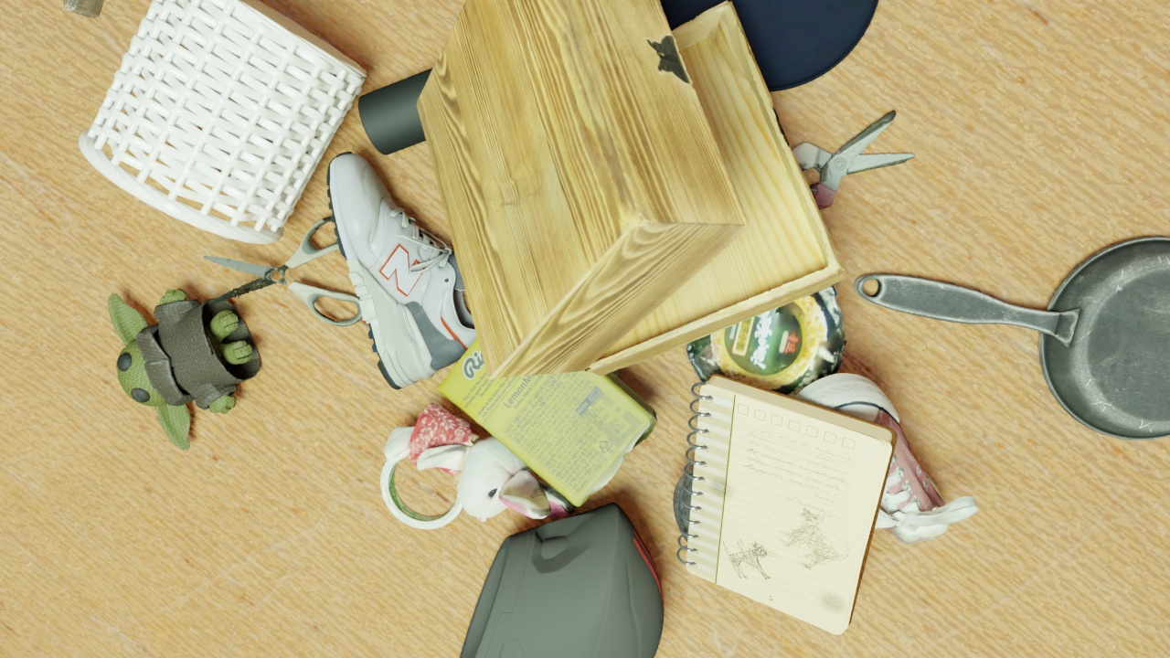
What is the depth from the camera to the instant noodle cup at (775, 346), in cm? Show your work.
Opposite edges: (700, 380), (844, 324)
Physical span across the line of sight ≈ 14.1 cm
Span in the image = √((844 - 700)² + (380 - 324)²) = 155 px
Focal length ≈ 840 px
Distance from the camera = focal length × physical span / span in the image = 840 × 14.1 / 155 = 76.4 cm
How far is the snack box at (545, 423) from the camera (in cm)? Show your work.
Opposite edges: (471, 344), (619, 469)
Physical span across the line of sight ≈ 18.1 cm
Span in the image = √((619 - 471)² + (469 - 344)²) = 194 px
Distance from the camera = focal length × physical span / span in the image = 840 × 18.1 / 194 = 78.4 cm
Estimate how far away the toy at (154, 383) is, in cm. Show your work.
Opposite edges: (179, 289), (180, 449)
Physical span across the line of sight ≈ 16.8 cm
Span in the image = √((180 - 179)² + (449 - 289)²) = 160 px
Distance from the camera = focal length × physical span / span in the image = 840 × 16.8 / 160 = 88.2 cm
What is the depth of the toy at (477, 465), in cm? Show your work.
Opposite edges: (398, 427), (545, 519)
Physical span across the line of sight ≈ 17.0 cm
Span in the image = √((545 - 398)² + (519 - 427)²) = 173 px
Distance from the camera = focal length × physical span / span in the image = 840 × 17.0 / 173 = 82.5 cm
